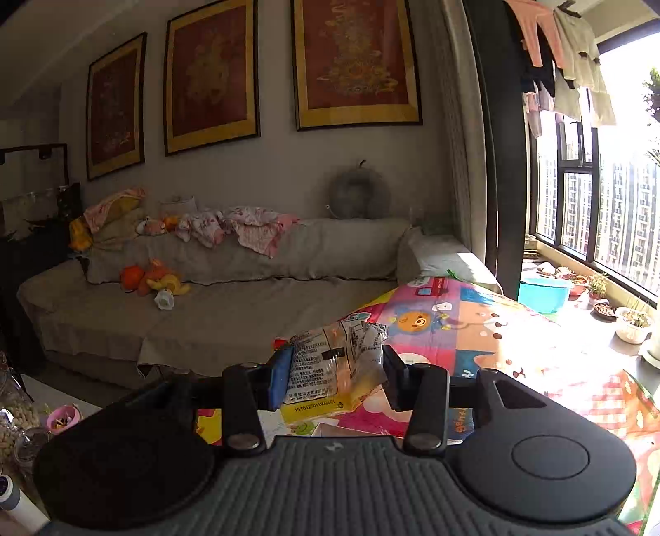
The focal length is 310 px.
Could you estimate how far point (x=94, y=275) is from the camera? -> 1.68 metres
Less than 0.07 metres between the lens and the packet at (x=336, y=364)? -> no
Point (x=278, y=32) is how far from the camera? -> 1.38 metres
